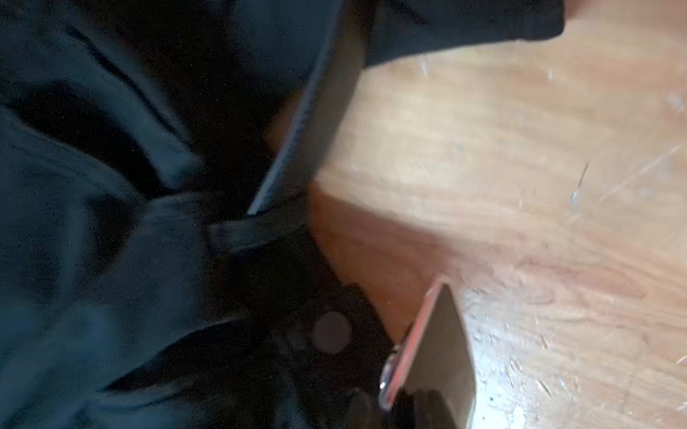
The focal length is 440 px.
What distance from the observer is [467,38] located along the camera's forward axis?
7.69 inches

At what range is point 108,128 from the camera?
21.1 cm

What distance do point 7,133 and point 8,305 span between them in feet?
0.225

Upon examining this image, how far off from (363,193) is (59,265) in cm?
13.7

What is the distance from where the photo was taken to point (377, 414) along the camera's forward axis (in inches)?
3.57

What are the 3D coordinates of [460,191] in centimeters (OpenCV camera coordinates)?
(5.9, -1.1, 21.0)

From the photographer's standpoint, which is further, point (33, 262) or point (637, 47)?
point (33, 262)

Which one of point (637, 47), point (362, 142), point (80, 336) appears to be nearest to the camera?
point (637, 47)

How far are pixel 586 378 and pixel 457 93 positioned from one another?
140 mm

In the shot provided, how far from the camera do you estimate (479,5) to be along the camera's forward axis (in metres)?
0.190

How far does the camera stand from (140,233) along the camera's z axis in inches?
7.70

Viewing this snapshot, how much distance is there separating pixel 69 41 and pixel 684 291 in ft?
0.934

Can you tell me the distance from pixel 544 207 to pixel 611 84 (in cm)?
5.8

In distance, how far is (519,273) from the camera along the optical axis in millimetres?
205

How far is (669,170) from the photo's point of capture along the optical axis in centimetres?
17.0

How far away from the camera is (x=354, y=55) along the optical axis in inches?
8.02

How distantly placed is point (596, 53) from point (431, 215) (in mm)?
103

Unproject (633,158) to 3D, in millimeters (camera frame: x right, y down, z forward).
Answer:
(127, -23, 175)

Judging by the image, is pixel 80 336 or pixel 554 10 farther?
pixel 80 336

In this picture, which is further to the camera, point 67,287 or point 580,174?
point 67,287

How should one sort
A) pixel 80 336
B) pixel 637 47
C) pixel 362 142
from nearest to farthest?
pixel 637 47, pixel 80 336, pixel 362 142

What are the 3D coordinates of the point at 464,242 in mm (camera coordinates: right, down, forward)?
(61, 12, 214)

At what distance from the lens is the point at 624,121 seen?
174 mm
